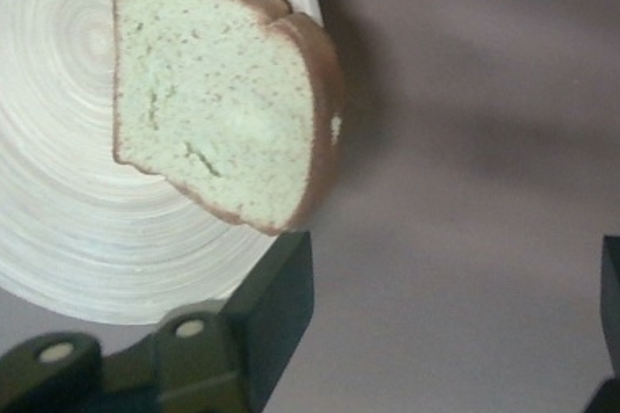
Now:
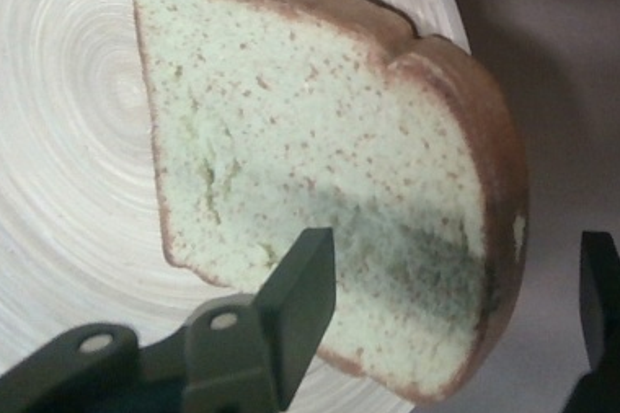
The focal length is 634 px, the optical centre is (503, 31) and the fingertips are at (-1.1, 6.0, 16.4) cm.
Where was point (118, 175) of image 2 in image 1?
[81, 103]
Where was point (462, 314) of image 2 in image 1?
[300, 173]
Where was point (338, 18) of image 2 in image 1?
out of view
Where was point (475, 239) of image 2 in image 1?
[308, 126]
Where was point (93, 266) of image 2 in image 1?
[54, 170]
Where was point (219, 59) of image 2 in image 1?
[168, 19]
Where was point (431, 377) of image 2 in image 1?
[281, 216]
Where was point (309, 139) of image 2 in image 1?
[220, 70]
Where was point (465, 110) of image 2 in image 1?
[307, 51]
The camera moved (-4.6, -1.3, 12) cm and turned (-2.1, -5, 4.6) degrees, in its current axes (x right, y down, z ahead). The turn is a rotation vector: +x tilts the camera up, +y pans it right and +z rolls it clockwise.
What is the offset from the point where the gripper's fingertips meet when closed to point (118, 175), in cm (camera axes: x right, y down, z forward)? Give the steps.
In image 1: (81, 103)
Lens distortion: small
Corrected for the turn = (81, 103) rotated by (2.1, 5, -4.6) degrees = (164, 106)
Shift in y = 106 − 175 = -69 px
Pixels from centre = 106 − 31 = 75 px
Depth = (focal length × move down − pixels from centre × move ahead) ÷ shift = (634 × (-1.3) − 75 × 12) ÷ (-69) = (-824.2 − 900) ÷ (-69) = -1724.2 ÷ (-69) = 25.0 cm
Right of the camera ≈ -15.4 cm
Down from the camera ≈ 5.7 cm
Offset = (right, down, depth) − fingertips = (-15.4, 5.7, 25.0) − (-1.1, 6.0, 16.4) = (-14.3, -0.3, 8.6) cm
Would closing now pinch that exact spot? no
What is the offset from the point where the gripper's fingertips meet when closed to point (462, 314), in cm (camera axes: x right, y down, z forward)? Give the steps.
In image 1: (300, 173)
Lens distortion: small
Corrected for the turn = (300, 173) rotated by (2.1, 5, -4.6) degrees = (371, 159)
Shift in y = 159 − 314 = -155 px
Pixels from centre = 159 − 31 = 128 px
Depth = (focal length × move down − pixels from centre × move ahead) ÷ shift = (634 × (-1.3) − 128 × 12) ÷ (-155) = (-824.2 − 1536) ÷ (-155) = -2360.2 ÷ (-155) = 15.2 cm
Right of the camera = (x − centre x) × depth ÷ focal length = (462 − 503) × 15.2 ÷ 634 = -1.0 cm
Down from the camera = (y − centre y) × depth ÷ focal length = (314 − 31) × 15.2 ÷ 634 = 6.8 cm
Offset = (right, down, depth) − fingertips = (-1.0, 6.8, 15.2) − (-1.1, 6.0, 16.4) = (0.1, 0.8, -1.2) cm
Would closing now pinch that exact spot? yes
